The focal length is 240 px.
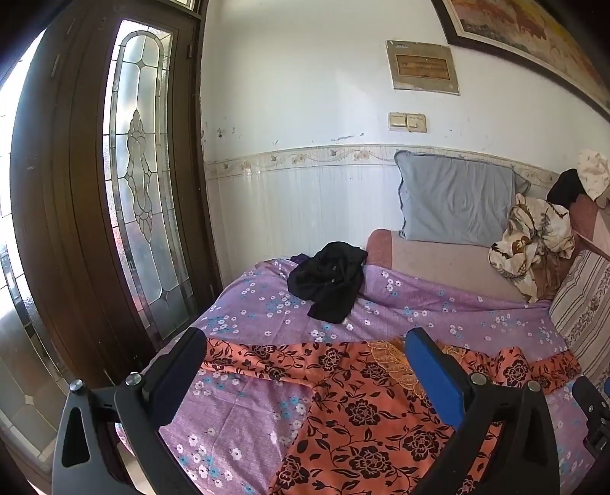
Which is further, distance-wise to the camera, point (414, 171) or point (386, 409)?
point (414, 171)

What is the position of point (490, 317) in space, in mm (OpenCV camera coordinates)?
(662, 199, 619)

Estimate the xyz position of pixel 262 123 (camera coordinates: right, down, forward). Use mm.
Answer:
(-214, -702, 1021)

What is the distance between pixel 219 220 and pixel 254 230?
0.229 m

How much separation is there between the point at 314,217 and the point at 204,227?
1.966 ft

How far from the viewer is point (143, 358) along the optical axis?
0.793 meters

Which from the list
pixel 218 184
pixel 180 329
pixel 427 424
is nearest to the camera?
pixel 427 424

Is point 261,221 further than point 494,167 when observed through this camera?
Yes

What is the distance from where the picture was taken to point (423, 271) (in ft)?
2.505

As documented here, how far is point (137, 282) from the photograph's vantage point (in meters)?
0.807

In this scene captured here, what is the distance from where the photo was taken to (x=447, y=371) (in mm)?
69

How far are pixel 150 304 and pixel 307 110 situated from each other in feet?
3.771

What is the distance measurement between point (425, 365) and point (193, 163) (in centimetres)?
128.0

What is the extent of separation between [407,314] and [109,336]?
3.660 feet

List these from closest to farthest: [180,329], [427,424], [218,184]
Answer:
1. [427,424]
2. [180,329]
3. [218,184]

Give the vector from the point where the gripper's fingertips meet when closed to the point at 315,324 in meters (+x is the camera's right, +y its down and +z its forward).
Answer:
(0.035, 0.163, 0.589)

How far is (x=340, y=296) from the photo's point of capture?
31.31 inches

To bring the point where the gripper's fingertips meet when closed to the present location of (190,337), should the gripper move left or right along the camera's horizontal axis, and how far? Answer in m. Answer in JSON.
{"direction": "left", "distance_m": 0.050}

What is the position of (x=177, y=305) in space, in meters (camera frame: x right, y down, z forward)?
(-0.638, 0.219, 1.043)

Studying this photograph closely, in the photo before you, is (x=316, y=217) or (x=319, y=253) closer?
(x=319, y=253)

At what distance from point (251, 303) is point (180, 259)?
1.641 feet

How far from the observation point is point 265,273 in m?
1.013

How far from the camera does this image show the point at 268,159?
1084 mm

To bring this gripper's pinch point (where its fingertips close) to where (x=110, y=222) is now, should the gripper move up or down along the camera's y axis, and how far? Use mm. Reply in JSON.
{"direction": "up", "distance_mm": 181}

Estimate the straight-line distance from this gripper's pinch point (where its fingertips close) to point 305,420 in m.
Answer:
0.385

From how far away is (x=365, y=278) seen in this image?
85.3 centimetres

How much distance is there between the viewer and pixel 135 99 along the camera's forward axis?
0.614m
